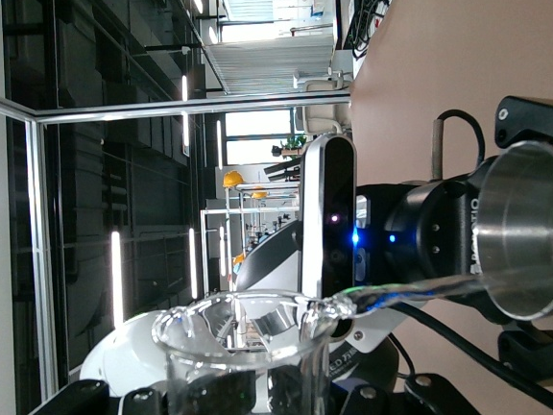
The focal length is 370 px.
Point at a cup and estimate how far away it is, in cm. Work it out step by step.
Position in the image: (249, 358)
Edges: (167, 369), (327, 369)
Size in the image = 327 - 167 = 160 px
True size ≈ 4.6 cm
Depth = focal length · true size / size in the image = 370 · 4.6 / 160 = 10.6 cm
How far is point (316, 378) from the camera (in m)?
0.107
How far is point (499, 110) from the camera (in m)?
0.151
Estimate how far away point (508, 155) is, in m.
0.133
